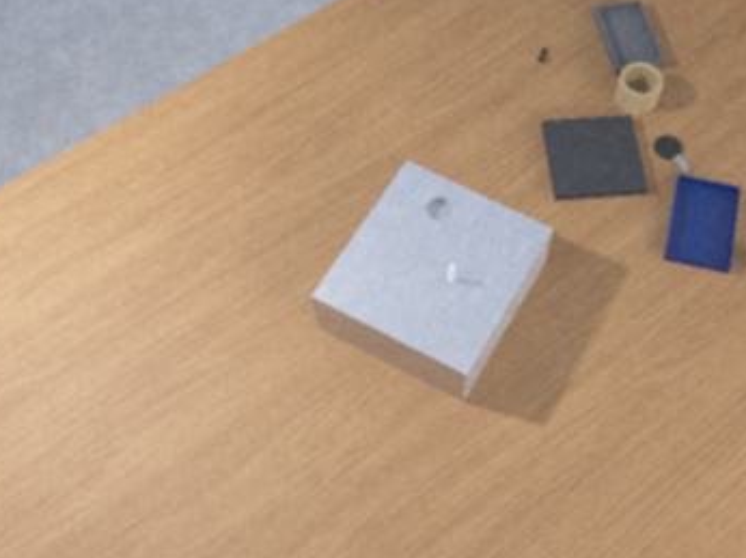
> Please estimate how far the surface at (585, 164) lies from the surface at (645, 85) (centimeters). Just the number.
12.1
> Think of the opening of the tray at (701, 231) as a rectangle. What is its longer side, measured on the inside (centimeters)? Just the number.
8.9
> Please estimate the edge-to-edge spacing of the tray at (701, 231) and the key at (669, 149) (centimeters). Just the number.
1.1
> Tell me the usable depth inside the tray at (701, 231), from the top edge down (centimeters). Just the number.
0.8
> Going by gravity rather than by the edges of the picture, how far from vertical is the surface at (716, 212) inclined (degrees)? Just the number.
90
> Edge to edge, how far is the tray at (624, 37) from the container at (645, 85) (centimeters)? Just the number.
0.8
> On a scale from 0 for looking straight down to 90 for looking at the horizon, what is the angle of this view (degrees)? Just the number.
30
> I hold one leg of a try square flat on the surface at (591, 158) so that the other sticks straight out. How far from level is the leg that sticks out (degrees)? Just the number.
90
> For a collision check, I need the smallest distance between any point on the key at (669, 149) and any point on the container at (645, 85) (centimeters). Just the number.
3.2
